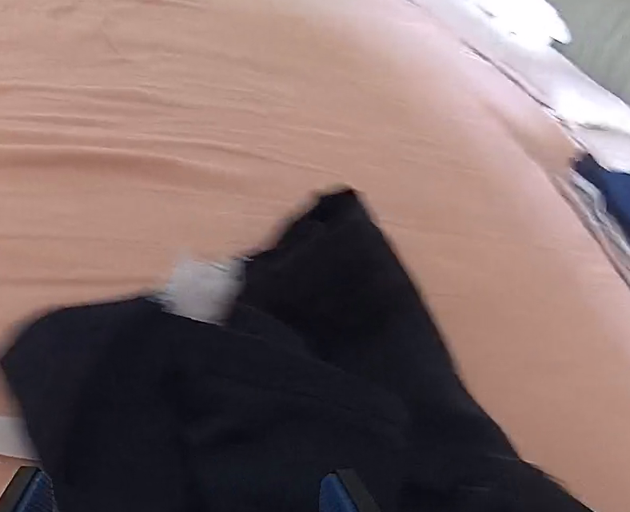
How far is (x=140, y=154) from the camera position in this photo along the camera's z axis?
0.275 meters

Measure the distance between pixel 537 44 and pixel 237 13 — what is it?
2.884ft

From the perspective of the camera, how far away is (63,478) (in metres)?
0.134

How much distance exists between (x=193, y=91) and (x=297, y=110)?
8.4 centimetres

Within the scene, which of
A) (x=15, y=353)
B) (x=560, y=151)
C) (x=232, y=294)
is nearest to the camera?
(x=15, y=353)

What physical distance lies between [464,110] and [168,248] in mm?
469

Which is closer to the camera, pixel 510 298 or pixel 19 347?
pixel 19 347

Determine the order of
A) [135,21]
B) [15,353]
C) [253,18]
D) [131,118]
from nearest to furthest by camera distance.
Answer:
[15,353] < [131,118] < [135,21] < [253,18]

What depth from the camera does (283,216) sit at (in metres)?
0.282

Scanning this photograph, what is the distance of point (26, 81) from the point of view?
0.294 m

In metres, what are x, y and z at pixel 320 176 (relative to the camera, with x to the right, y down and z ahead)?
(0.005, -0.053, 0.328)

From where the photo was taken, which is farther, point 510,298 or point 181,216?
point 510,298

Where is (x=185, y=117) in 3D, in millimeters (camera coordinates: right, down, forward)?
(-84, -97, 321)

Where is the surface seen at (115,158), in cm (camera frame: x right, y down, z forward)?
(-11.2, -6.0, 26.5)

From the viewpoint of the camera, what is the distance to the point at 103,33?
385mm

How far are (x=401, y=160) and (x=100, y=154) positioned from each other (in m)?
0.236

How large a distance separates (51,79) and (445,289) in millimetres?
305

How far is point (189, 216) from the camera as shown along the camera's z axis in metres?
0.253

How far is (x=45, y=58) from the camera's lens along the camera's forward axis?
32.5 centimetres

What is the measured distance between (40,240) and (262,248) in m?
0.111

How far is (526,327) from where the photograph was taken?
315 mm

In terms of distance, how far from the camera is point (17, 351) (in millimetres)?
155

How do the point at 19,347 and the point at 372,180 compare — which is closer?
the point at 19,347
